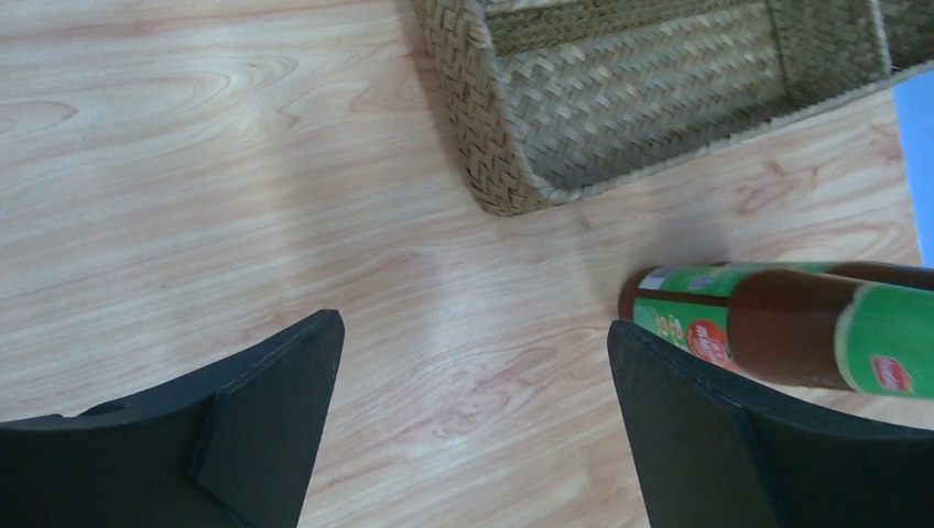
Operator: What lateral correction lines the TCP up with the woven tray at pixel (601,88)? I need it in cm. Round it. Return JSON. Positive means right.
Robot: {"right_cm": 7}
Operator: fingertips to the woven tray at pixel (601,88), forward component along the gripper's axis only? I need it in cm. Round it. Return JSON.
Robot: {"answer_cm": 19}
